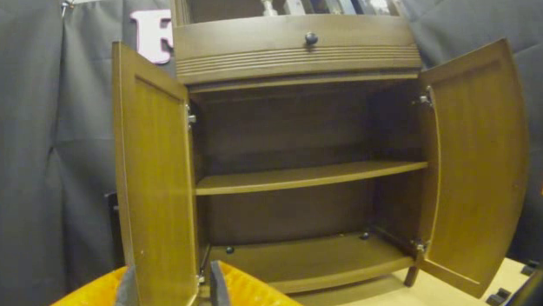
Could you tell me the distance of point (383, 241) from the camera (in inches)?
34.30

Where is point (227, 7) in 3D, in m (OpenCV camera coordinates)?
(-0.136, -0.670, 0.989)

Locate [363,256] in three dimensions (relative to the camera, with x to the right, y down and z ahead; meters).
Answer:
(0.312, 0.351, 0.784)

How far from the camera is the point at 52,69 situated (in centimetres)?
91.0

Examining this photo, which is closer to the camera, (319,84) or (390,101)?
(319,84)

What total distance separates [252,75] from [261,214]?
22.45 inches

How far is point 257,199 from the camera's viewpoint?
949 millimetres

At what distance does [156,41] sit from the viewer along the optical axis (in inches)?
48.01

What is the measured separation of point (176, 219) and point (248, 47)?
1.435 ft

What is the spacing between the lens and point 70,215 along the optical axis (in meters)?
0.90

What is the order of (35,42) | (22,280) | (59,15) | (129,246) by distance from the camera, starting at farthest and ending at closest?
(59,15) > (35,42) > (22,280) > (129,246)

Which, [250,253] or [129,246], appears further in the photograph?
[250,253]

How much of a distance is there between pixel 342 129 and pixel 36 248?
47.26 inches

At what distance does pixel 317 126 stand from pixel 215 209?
0.47m

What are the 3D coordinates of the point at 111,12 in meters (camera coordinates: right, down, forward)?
(-0.826, -0.902, 1.170)

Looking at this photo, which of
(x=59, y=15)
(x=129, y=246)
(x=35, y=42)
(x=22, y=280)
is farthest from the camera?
(x=59, y=15)

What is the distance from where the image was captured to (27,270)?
23.86 inches

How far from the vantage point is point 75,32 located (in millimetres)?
1046

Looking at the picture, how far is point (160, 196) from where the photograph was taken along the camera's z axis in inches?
15.45

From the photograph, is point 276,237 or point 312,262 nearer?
point 312,262

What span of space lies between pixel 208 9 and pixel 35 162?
3.262ft

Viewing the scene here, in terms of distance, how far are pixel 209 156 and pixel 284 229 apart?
0.40 meters

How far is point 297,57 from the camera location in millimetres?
596
